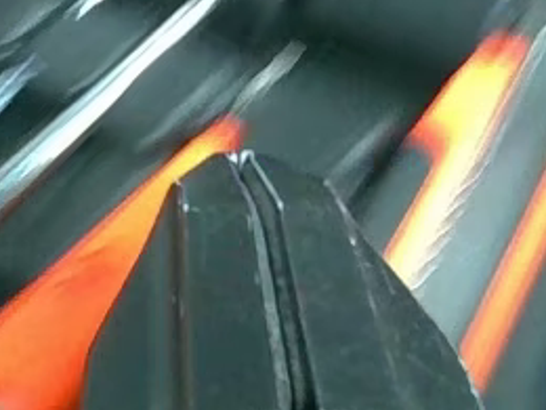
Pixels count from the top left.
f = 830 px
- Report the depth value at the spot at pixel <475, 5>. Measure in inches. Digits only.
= 5.4
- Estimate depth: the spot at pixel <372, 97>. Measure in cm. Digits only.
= 13.2
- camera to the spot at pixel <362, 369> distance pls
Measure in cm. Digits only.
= 6.3
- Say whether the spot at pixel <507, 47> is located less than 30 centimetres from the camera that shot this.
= yes
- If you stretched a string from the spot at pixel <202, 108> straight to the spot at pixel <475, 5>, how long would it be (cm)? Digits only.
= 4.8
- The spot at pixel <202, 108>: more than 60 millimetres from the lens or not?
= yes
